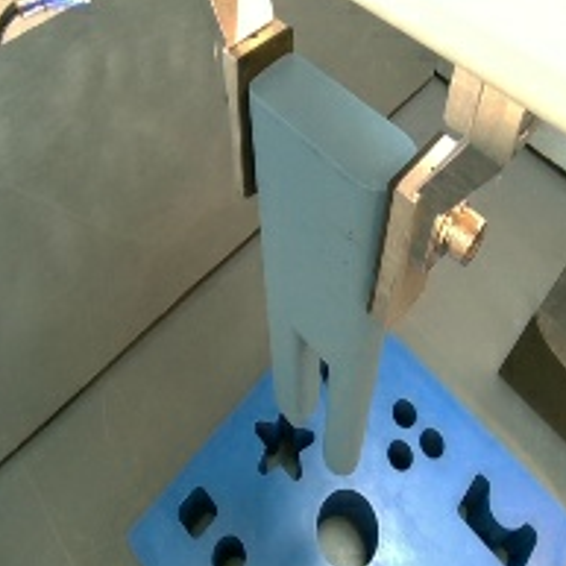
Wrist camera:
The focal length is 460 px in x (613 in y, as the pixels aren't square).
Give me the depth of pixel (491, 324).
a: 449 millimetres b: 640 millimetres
a: 449 millimetres
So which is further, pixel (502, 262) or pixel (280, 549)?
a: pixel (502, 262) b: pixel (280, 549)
a: pixel (502, 262)
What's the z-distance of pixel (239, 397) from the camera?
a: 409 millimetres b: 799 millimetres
a: 409 millimetres
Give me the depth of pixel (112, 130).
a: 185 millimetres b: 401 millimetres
b: 401 millimetres
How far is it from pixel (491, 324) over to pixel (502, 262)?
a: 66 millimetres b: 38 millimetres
a: 66 millimetres
